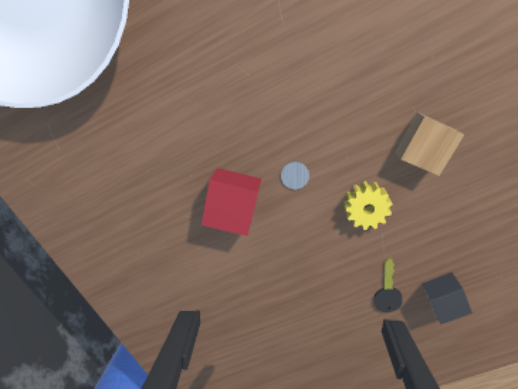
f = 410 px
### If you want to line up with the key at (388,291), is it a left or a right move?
right

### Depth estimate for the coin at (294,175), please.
329 mm

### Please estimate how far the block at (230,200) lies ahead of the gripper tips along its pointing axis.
149 mm

